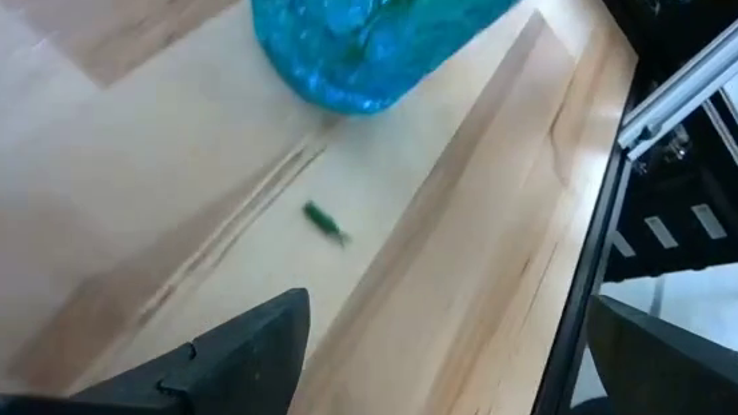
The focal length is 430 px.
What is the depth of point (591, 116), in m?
0.267
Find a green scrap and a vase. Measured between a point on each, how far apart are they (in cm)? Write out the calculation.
Green scrap: at (324, 224), depth ≈ 14.0 cm
Vase: at (359, 50), depth ≈ 12.9 cm
Offset in the image plane ≈ 5.4 cm
Depth offset = 14.0 − 12.9 = 1.1 cm
Straight-line distance = √(offset in the image plane² + depth offset²) = √(5.4² + 1.1²) = 5.5 cm
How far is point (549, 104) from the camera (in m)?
0.240
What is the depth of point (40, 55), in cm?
10.5
